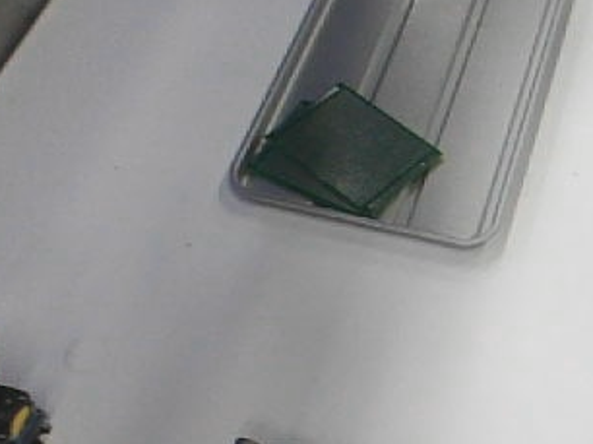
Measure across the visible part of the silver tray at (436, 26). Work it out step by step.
Physical size ~ 15.1 cm
Edges: (287, 51), (540, 109)
Size in pixels = sqrt((540 - 287)**2 + (109 - 51)**2) = 260 px
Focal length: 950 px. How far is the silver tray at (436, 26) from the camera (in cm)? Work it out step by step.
Distance from the camera = focal length * physical size / size in pixels = 950 * 15.1 / 260 = 55.2 cm
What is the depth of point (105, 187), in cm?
51.1
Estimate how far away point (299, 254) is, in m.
0.486
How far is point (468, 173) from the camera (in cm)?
51.1
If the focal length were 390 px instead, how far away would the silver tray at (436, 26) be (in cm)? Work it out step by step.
Distance from the camera = focal length * physical size / size in pixels = 390 * 15.1 / 260 = 22.6 cm
